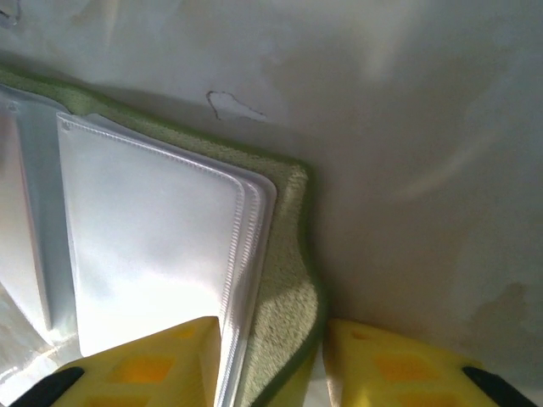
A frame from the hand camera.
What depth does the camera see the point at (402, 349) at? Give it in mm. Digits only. 71
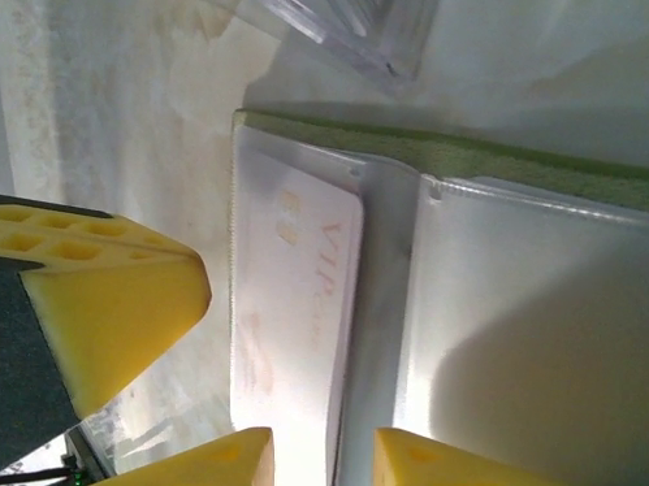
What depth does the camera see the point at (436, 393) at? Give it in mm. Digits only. 105
